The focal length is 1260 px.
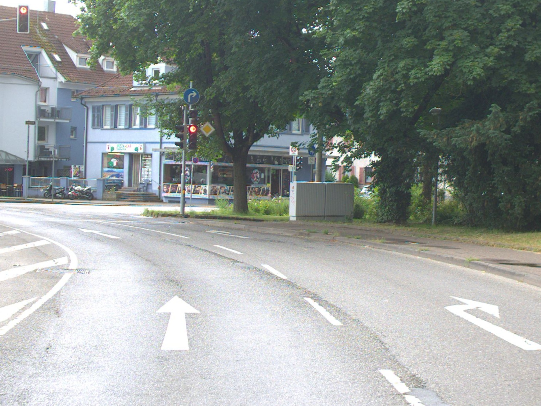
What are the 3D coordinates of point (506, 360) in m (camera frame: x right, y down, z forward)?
(2.00, 1.32, 10.64)

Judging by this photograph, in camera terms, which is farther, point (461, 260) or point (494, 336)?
point (461, 260)

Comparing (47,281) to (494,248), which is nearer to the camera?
(47,281)

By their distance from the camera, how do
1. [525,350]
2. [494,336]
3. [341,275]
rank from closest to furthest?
[525,350] < [494,336] < [341,275]

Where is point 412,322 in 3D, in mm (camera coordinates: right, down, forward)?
(1505, 1259, 13343)

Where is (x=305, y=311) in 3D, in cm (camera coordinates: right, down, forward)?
(40, 123, 1431)

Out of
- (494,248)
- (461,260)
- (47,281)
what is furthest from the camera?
(494,248)

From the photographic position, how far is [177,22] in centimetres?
3856

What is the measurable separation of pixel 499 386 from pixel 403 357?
1582 mm

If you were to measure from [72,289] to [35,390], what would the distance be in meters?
7.56

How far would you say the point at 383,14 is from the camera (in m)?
27.9

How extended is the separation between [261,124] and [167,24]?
1484 cm

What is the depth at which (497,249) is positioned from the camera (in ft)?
83.0

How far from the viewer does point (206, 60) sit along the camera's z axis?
48693mm

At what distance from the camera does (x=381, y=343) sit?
11684 mm

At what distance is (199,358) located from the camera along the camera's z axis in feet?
34.5

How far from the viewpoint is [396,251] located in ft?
84.0

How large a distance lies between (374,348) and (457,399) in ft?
8.44

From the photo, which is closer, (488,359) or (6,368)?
(6,368)

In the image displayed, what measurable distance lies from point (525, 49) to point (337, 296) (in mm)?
12874

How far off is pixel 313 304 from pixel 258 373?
5.31m

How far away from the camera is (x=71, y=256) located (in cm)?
2286

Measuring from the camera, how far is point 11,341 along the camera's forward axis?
11390 millimetres
